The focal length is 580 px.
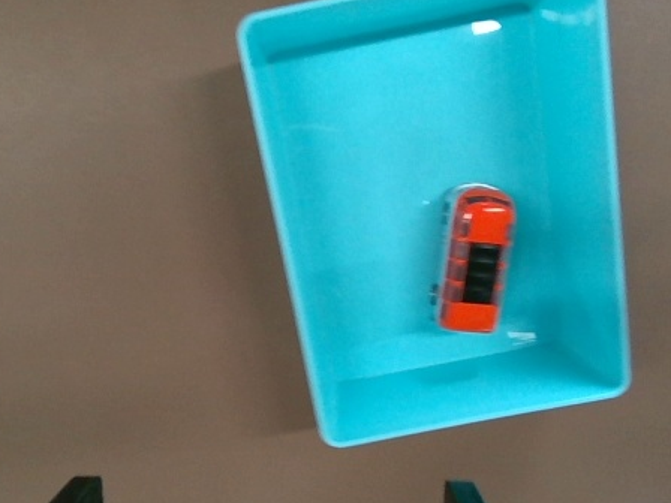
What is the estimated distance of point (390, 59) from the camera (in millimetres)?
488

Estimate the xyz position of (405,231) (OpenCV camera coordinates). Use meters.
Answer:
(0.061, -0.017, 0.516)

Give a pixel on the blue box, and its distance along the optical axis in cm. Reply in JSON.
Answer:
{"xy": [283, 205], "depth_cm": 43.6}

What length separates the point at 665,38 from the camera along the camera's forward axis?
0.493 meters

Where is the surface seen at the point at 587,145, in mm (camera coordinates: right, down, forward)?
(183, -76, 430)

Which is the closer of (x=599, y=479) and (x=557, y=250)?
(x=557, y=250)

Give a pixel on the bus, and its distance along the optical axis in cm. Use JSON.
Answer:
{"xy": [475, 259], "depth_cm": 46.7}

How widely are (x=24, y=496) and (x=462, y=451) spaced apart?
0.438m

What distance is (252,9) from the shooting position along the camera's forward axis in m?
0.477

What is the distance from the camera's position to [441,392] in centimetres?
49.1

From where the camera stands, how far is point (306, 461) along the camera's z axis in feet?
1.831

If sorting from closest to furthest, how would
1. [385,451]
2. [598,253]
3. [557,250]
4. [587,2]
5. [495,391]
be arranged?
[587,2] < [598,253] < [495,391] < [557,250] < [385,451]

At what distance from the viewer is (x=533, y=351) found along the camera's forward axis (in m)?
0.532

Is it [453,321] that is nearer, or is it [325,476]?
[453,321]

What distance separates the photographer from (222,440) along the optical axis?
0.550 meters

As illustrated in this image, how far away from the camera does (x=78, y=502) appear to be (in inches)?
5.11

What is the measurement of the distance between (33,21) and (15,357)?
296 millimetres

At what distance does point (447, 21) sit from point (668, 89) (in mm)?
197

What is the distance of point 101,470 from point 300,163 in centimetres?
35.7
